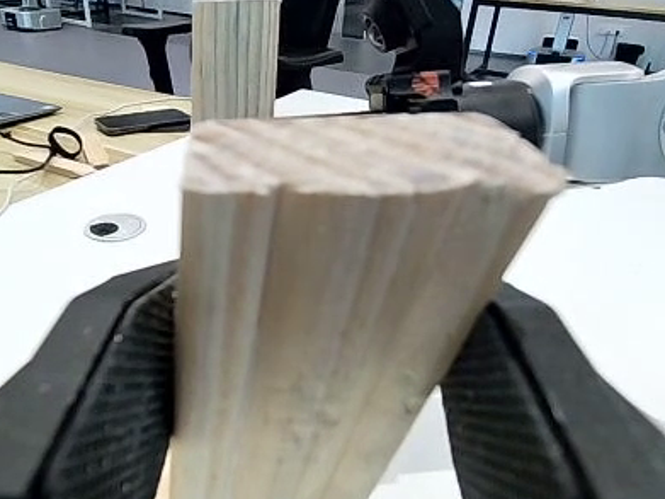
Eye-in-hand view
So how far away from us is pixel x=335, y=263 in this picture?
(a) 0.6 inches
(b) 1.3 inches
(c) 0.3 inches
(d) 2.5 inches
d
Which of pixel x=538, y=160 and pixel x=55, y=155 is at the front, depth-wise?
(a) pixel x=55, y=155
(b) pixel x=538, y=160
b
pixel x=611, y=166 or pixel x=439, y=288 nearer to camera
(a) pixel x=439, y=288
(b) pixel x=611, y=166
a
distance camera pixel x=522, y=177
(a) 2.4 inches
(b) 0.4 inches
(c) 1.3 inches
(d) 0.7 inches
a
how far is it pixel x=55, y=155 to pixel x=611, y=166
(a) 25.5 inches
(b) 43.1 inches
a
